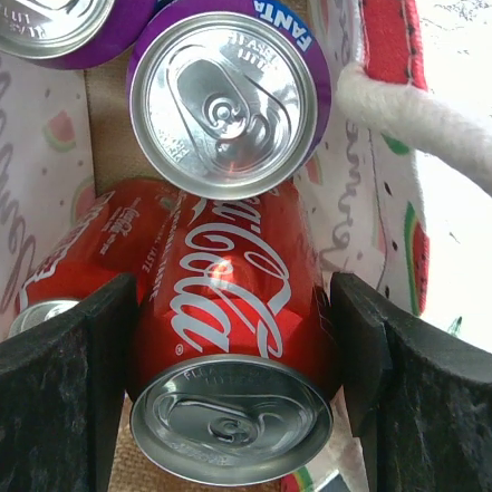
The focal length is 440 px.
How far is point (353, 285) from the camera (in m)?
0.128
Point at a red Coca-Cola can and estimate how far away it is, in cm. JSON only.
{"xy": [233, 375], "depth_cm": 10.7}
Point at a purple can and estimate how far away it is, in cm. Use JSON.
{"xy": [230, 82], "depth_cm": 12.4}
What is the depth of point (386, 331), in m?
0.094
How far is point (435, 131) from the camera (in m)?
0.081
